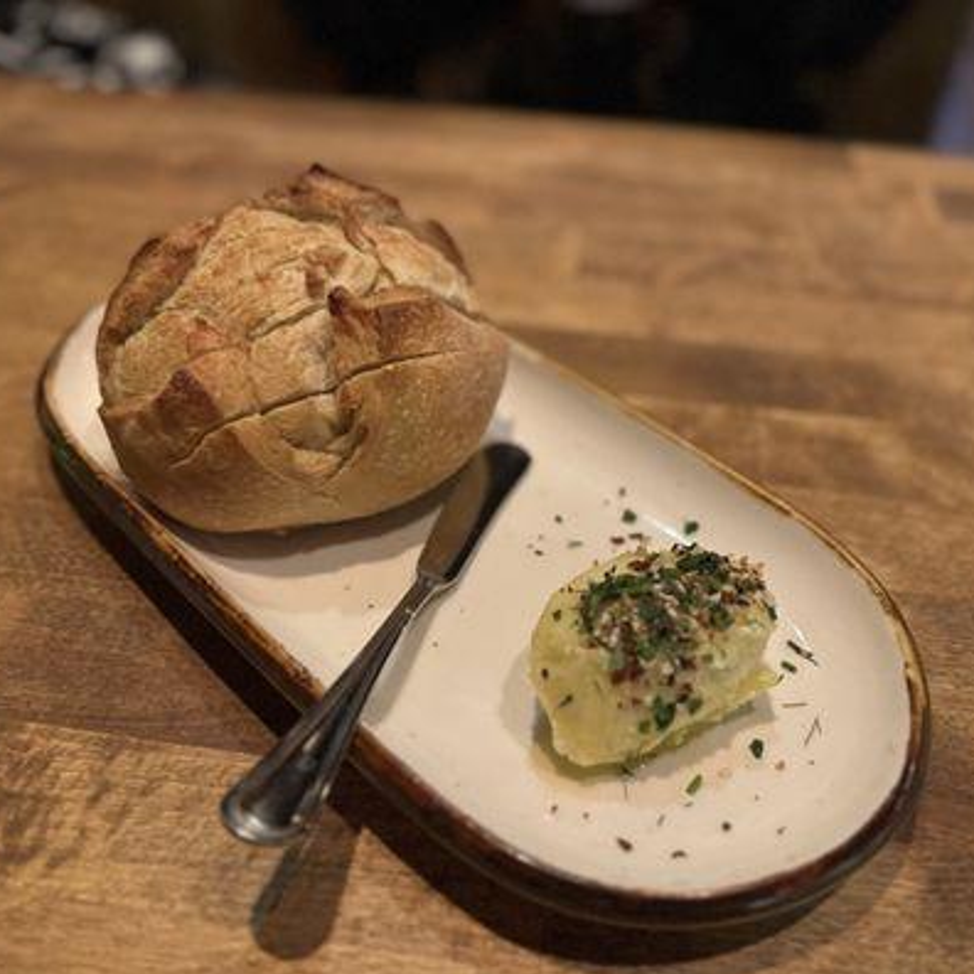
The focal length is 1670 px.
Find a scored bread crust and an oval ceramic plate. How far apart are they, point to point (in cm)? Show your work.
Scored bread crust: at (293, 362), depth: about 50.4 cm
Oval ceramic plate: at (478, 653), depth: about 50.3 cm
Gap in the image plane: about 10.4 cm
Depth gap = 50.4 - 50.3 = 0.1 cm
Straight-line distance = sqrt(gap in the image plane^2 + depth gap^2) = sqrt(10.4^2 + 0.1^2) = 10.4 cm
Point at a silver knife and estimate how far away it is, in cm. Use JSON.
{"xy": [335, 714], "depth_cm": 45.5}
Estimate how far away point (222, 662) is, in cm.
51.6
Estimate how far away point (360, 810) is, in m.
0.477
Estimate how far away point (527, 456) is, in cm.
57.6
